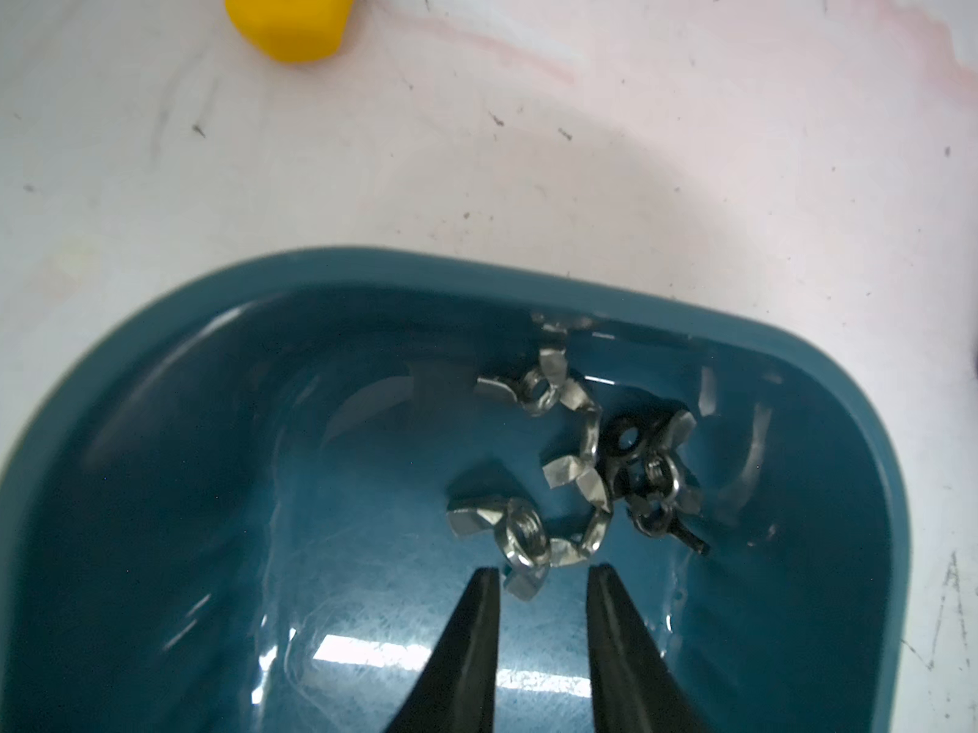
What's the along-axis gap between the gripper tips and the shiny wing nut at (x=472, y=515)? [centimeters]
It's 3.4 centimetres.
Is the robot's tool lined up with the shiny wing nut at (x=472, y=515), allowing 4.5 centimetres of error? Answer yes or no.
yes
